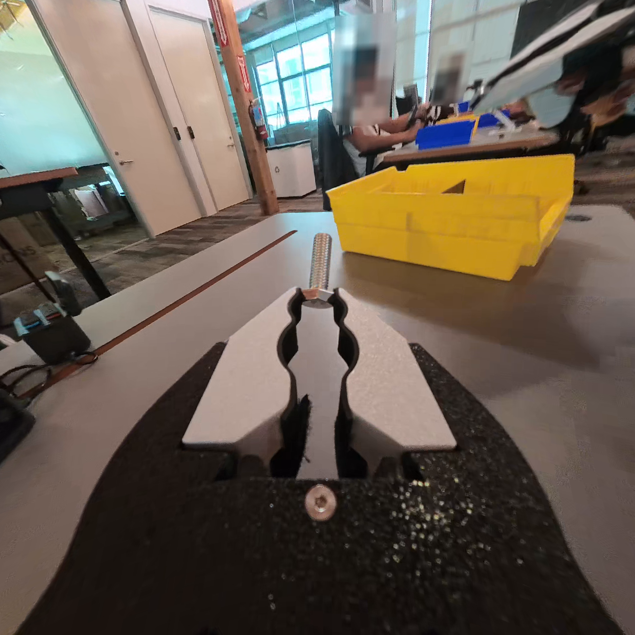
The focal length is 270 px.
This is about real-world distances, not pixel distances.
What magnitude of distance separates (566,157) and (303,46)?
20.219ft

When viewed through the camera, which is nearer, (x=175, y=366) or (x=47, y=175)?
(x=175, y=366)

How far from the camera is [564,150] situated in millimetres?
2247

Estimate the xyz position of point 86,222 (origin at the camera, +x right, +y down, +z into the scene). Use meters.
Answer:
(-3.582, -1.476, 4.137)

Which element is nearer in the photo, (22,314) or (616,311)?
(616,311)

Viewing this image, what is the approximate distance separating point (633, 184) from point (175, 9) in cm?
558.3

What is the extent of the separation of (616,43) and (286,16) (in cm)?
593.0

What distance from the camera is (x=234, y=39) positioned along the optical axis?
2780mm

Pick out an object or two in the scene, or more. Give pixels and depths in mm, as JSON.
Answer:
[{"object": "yellow bin", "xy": [447, 219], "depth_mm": 326}, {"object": "grey table", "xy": [171, 329], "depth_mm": 355}, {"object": "silver bolt", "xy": [320, 262], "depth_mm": 132}]

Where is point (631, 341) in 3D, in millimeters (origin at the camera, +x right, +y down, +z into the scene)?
(266, 21, 226)

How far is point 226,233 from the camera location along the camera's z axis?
10.704 ft

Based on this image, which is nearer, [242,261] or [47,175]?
[242,261]

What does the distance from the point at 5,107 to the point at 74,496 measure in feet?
13.376

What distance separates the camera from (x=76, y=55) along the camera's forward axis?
275.0cm

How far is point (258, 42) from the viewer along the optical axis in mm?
4540

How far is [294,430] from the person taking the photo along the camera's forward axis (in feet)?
0.672

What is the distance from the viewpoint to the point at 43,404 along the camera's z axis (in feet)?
0.892

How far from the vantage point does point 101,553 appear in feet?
0.152
